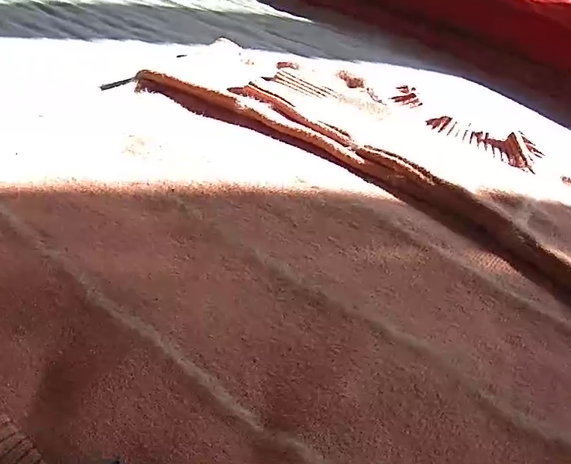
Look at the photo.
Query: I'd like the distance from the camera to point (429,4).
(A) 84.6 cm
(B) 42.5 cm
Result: A
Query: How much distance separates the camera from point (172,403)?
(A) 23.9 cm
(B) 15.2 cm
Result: A
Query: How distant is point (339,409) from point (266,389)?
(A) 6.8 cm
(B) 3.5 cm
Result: B
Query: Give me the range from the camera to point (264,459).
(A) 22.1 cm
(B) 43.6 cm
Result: A
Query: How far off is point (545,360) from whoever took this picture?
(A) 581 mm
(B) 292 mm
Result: B
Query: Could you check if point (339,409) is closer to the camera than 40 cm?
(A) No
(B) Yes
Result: B
